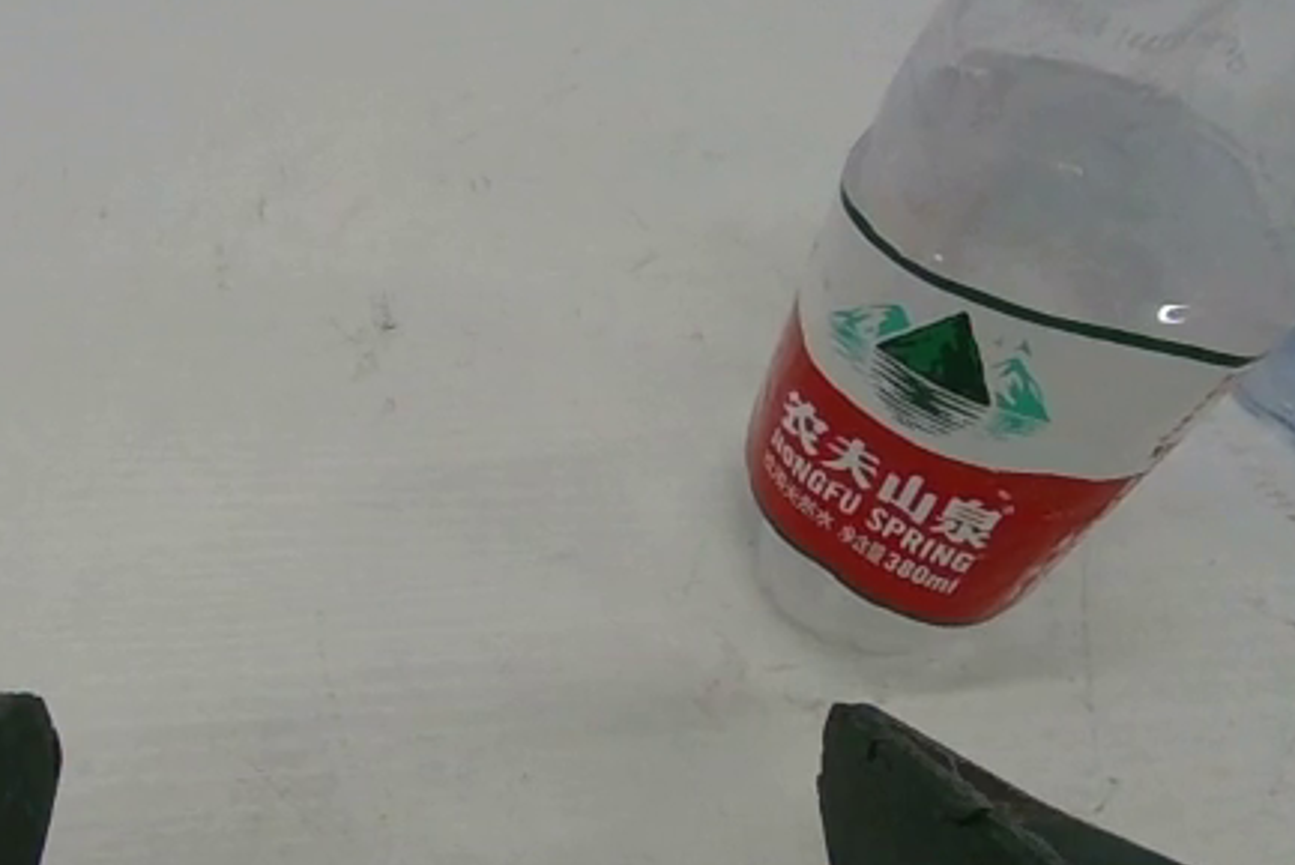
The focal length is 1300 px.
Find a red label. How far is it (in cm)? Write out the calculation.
Location: (937, 534)
Edges: (754, 415), (1051, 564)
Size in the image = sqrt((1051 - 754)^2 + (564 - 415)^2) = 332 px
Real size ≈ 5.3 cm
Distance = focal length * real size / size in the image = 1300 * 5.3 / 332 = 20.8 cm
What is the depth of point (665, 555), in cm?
25.4
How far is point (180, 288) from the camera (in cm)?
28.6
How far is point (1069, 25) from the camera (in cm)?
14.6
